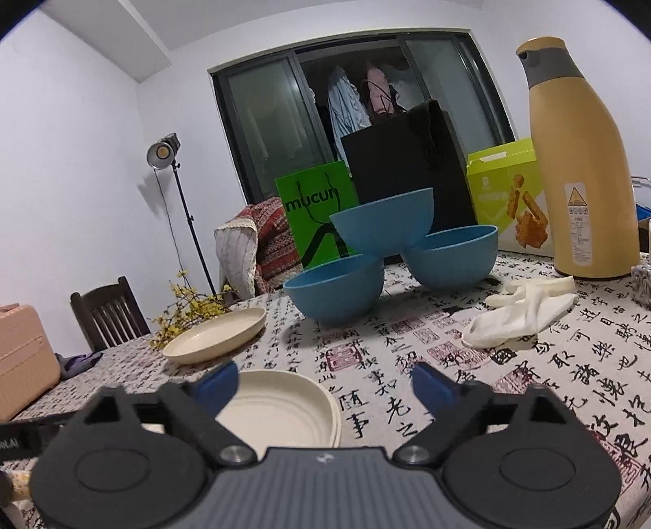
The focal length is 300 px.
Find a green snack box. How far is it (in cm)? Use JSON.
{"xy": [505, 182], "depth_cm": 44.4}
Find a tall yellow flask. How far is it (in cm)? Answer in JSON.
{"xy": [582, 221], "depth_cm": 25.8}
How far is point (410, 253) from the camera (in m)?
0.389
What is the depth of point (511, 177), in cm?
42.3
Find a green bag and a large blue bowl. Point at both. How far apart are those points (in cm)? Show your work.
Green bag: pixel (313, 193), depth ≈ 69.5 cm
Large blue bowl: pixel (381, 228), depth ≈ 36.4 cm
Difference across the image ≈ 18.7 cm
Depth difference = 69.5 - 36.4 = 33.1 cm
Total distance = sqrt(difference across the image^2 + depth difference^2) = sqrt(18.7^2 + 33.1^2) = 38.0 cm
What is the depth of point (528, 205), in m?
0.409
